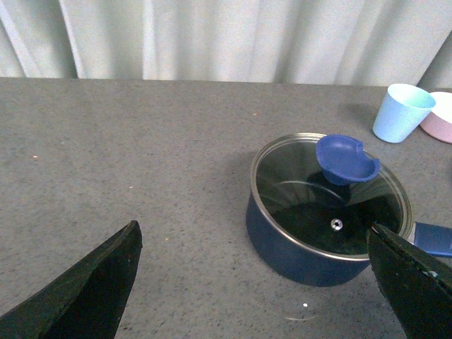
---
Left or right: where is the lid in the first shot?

Right.

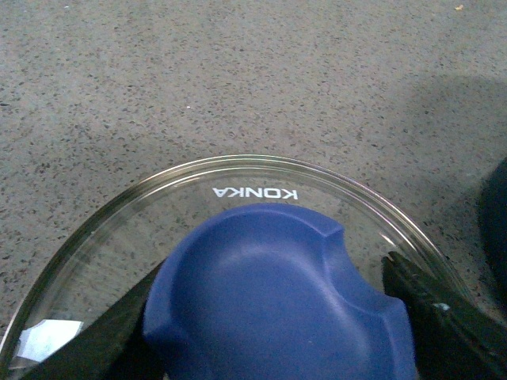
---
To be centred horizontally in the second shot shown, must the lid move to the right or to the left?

Right.

